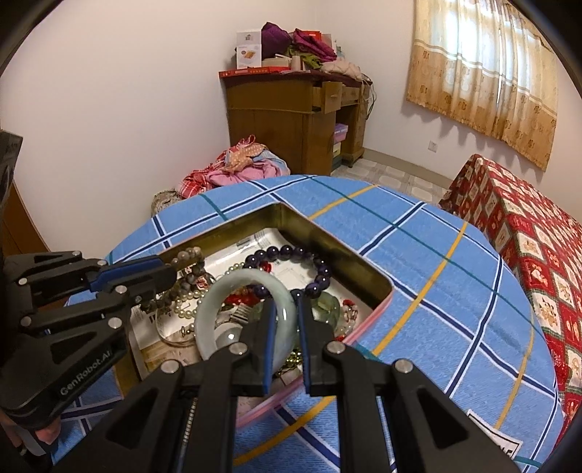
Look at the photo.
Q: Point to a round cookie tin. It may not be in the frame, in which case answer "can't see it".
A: can't see it
Q: Distance of the wooden desk at (287, 116) from camera < 2000 mm? It may not be in the frame, in which case answer "can't see it".
A: yes
Q: Not the pixel distance, the real one: how far is the point at (192, 186) from the point at (439, 346) (millimeters)? Leave out the unit.
A: 1162
